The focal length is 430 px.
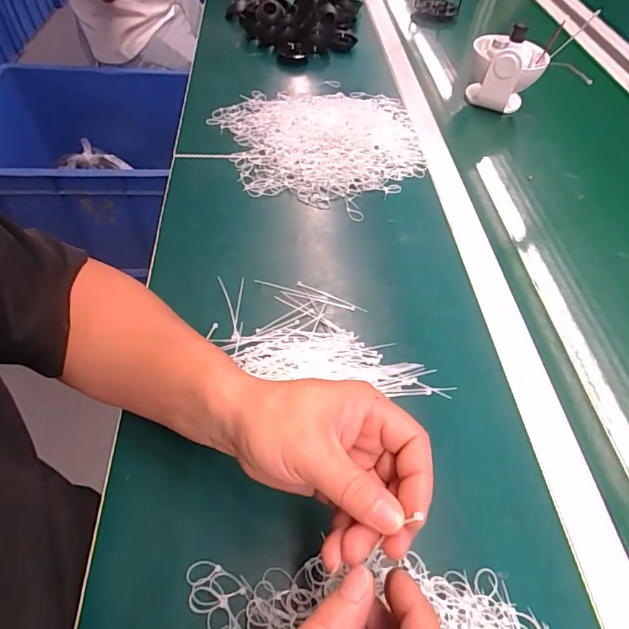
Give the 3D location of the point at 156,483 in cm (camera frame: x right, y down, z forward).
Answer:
(-12.2, 13.1, 33.7)

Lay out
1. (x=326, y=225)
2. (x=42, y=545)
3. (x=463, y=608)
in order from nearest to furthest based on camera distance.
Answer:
(x=42, y=545) < (x=463, y=608) < (x=326, y=225)

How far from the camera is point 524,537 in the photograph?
0.323 meters

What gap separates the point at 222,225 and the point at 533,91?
0.565 metres

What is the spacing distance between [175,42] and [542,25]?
0.967m

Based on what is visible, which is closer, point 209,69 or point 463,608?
point 463,608

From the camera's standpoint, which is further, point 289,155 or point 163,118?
point 163,118

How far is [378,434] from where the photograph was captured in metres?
0.251

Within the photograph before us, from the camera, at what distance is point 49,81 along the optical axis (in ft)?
3.380

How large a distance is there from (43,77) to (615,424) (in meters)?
1.288

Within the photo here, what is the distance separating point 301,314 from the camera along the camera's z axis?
433 millimetres

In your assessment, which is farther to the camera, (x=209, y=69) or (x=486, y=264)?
(x=209, y=69)

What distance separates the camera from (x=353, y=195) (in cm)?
55.3

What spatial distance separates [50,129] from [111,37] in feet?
0.947

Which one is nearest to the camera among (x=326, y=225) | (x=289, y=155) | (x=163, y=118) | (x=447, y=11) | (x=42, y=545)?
(x=42, y=545)

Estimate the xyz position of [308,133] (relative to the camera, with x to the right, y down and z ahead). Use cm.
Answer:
(-0.8, -25.3, 60.4)

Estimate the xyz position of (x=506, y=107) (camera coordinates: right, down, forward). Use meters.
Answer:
(0.320, -0.345, 0.717)

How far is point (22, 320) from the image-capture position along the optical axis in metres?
0.290

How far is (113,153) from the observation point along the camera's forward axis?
116.7cm

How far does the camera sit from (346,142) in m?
0.600

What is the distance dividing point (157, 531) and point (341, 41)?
2.811 feet

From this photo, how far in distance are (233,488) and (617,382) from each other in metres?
0.370

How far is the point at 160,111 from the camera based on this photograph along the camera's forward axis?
3.630ft
